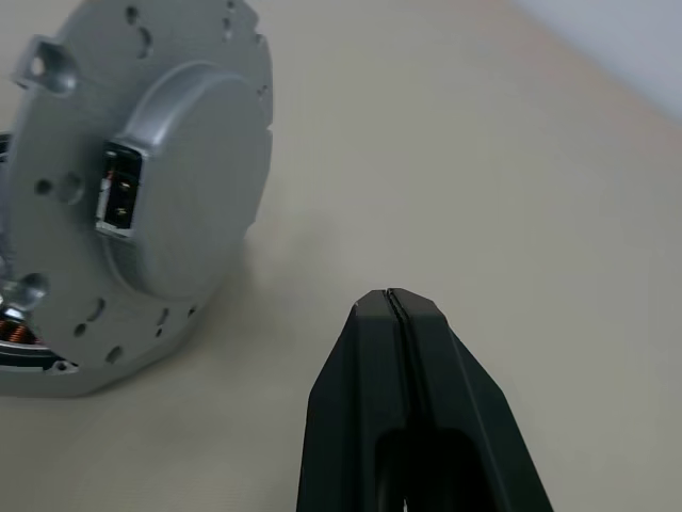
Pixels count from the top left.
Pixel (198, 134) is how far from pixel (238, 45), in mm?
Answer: about 33 millimeters
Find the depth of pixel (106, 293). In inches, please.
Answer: about 3.7 inches
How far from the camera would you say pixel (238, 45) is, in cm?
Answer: about 10.8 centimeters
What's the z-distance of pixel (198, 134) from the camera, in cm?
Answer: about 9.2 centimeters
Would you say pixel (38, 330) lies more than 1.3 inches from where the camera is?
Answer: yep
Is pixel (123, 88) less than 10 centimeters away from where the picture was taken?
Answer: yep
